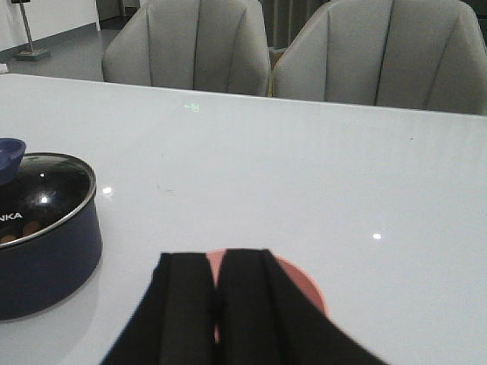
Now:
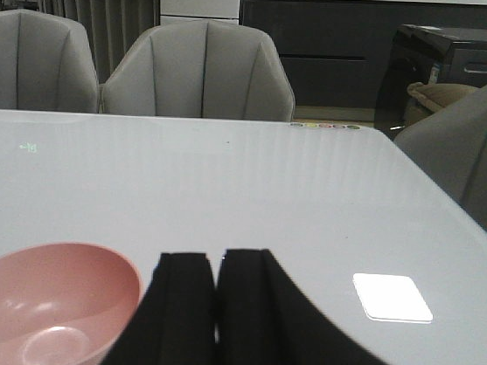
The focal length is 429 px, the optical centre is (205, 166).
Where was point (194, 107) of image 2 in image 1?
[368, 89]
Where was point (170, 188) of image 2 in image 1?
[343, 189]
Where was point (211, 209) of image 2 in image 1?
[389, 220]
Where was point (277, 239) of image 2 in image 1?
[469, 268]
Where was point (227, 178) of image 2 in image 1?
[409, 184]
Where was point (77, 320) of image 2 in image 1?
hidden
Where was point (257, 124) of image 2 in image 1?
[447, 117]
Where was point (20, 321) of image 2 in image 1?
hidden
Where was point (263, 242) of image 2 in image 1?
[451, 269]
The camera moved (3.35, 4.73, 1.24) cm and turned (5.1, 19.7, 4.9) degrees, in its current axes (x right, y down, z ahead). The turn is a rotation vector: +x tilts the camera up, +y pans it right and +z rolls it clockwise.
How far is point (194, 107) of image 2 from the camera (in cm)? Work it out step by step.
Match in image 1: (368, 89)
Lens distortion: small
Without the rotation = (368, 89) rotated by (-5.1, -19.7, -4.9) degrees = (207, 125)
Disparity in y = 125 - 107 = 18 px
Pixels from centre = 125 - 166 = -41 px
Depth = (focal length * move down - pixels from centre * move ahead) / disparity = (429 * 4.73 - (-41) * 1.24) / 18 = (2029.17 - (-50.84)) / 18 = 2080.01 / 18 = 115.6 cm
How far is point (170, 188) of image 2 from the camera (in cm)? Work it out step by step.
Match in image 1: (343, 189)
Lens distortion: small
Without the rotation = (343, 189) rotated by (-5.1, -19.7, -4.9) degrees = (195, 221)
Disparity in y = 221 - 188 = 33 px
Pixels from centre = 221 - 166 = 55 px
Depth = (focal length * move down - pixels from centre * move ahead) / disparity = (429 * 4.73 - 55 * 1.24) / 33 = (2029.17 - 68.2) / 33 = 1960.97 / 33 = 59.4 cm
